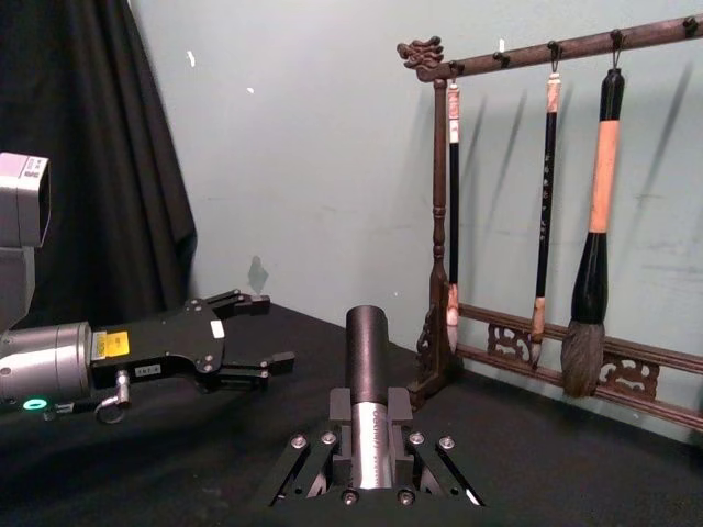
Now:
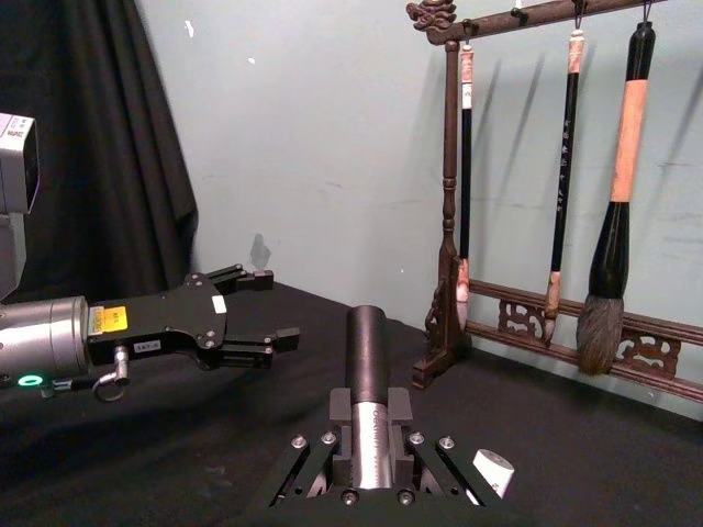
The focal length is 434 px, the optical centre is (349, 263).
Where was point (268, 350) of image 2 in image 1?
[264, 374]
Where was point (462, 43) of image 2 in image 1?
[449, 81]
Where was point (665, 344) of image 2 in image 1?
[644, 367]
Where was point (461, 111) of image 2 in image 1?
[449, 145]
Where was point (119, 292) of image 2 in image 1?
[119, 316]
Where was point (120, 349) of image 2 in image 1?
[121, 373]
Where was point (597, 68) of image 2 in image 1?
[575, 106]
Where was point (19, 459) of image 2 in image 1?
[18, 481]
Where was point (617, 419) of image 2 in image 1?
[603, 441]
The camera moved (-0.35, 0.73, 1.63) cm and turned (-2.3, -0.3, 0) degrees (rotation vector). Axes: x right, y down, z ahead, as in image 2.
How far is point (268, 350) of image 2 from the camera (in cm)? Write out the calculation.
Same point in image 1: (264, 374)
Lens distortion: small
With the camera's turn undone = (264, 374) rotated by (2.3, 0.3, 0) degrees = (267, 356)
Shift in y = 356 − 350 = 6 px, too small to triangulate
Depth ≈ 31.6 cm
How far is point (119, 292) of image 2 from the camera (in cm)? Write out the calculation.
Same point in image 1: (119, 316)
Lens distortion: small
With the camera's turn undone = (119, 316) rotated by (2.3, 0.3, 0) degrees = (123, 298)
Shift in y = 298 − 292 = 6 px, too small to triangulate
Depth ≈ 89.2 cm
